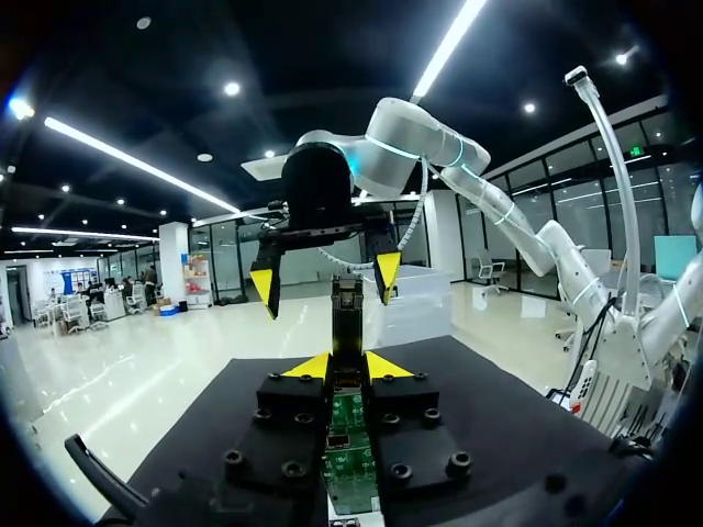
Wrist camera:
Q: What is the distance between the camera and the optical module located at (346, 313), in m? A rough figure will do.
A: 0.11m.
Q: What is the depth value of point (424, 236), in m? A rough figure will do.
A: 5.67m.
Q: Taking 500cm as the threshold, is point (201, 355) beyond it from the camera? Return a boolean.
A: False
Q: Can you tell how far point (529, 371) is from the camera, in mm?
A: 1352mm.
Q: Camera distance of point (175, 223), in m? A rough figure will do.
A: 4.66m.
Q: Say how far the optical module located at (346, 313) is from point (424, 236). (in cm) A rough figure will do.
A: 590cm.
